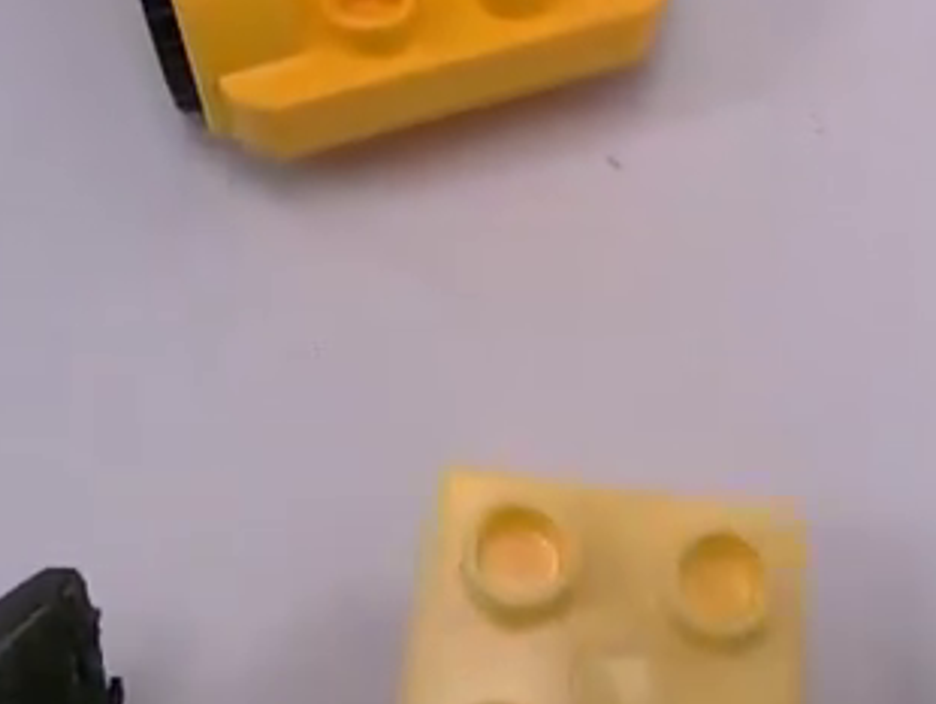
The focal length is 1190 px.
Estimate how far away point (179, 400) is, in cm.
12.4
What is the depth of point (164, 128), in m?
0.142
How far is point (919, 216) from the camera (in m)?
0.141
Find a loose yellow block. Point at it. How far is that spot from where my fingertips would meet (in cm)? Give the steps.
Where the fingertips would meet: pixel (540, 629), depth ≈ 9.5 cm
Loose yellow block: pixel (605, 678), depth ≈ 9.1 cm
Forward = object depth - fingertip depth = 9.1 - 9.5 = -0.4 cm
Right of the fingertips ≈ 0.5 cm
Down from the fingertips ≈ 0.2 cm
Distance = sqrt(forward^2 + right^2 + down^2) = sqrt((-0.4)^2 + 0.5^2 + 0.2^2) = 0.7 cm
